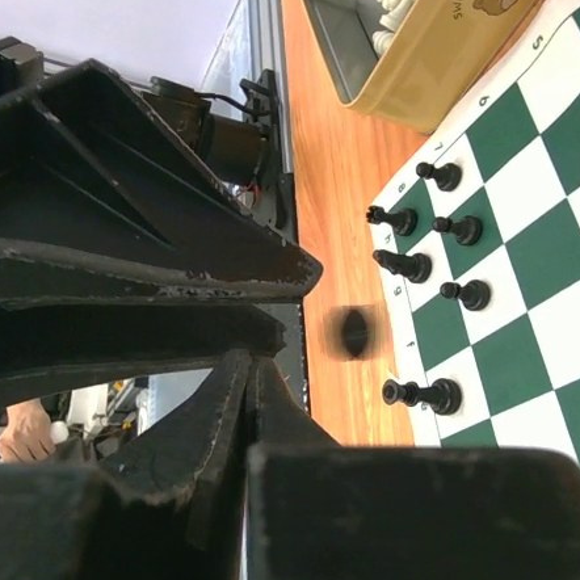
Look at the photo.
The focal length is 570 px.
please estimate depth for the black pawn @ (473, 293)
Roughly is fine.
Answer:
27 centimeters
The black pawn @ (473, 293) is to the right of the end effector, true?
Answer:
yes
